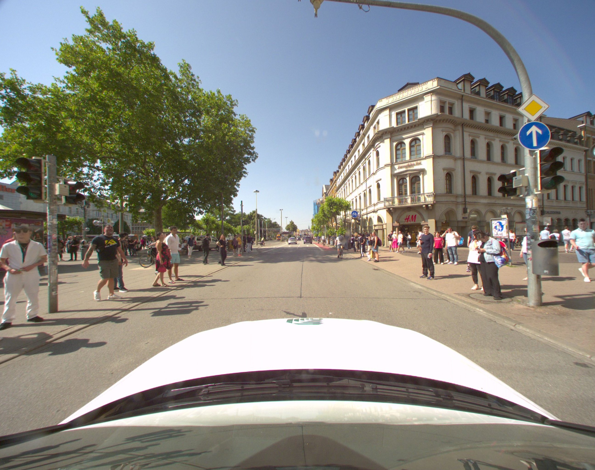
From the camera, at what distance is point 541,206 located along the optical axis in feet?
90.8

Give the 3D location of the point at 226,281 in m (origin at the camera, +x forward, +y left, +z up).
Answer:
(7.72, 2.61, -1.65)

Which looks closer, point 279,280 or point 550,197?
point 279,280

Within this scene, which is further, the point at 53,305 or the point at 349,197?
the point at 349,197

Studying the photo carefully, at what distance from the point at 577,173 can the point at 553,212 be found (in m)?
8.18

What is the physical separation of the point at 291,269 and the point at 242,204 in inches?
419

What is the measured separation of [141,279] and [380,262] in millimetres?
11274

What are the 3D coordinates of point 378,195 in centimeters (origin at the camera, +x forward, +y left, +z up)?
(2724, -945, 466)

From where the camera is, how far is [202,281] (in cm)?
797

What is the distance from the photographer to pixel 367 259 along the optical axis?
1408 centimetres

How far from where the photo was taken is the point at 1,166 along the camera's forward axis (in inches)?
632

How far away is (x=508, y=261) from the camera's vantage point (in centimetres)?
540

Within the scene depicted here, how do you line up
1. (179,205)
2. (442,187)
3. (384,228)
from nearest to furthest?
(179,205)
(442,187)
(384,228)

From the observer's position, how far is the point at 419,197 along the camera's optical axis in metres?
22.1

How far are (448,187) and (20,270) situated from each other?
28136 mm

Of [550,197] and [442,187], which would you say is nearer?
[442,187]

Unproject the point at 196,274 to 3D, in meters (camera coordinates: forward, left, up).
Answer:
(9.31, 4.38, -1.68)

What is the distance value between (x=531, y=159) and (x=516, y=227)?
22.5 metres

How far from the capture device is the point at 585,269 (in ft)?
26.2

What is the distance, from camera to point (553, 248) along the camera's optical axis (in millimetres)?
4323

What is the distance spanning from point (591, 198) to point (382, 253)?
38913mm

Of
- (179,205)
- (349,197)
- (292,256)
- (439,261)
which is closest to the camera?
(439,261)

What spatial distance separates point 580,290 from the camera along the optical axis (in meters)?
5.49
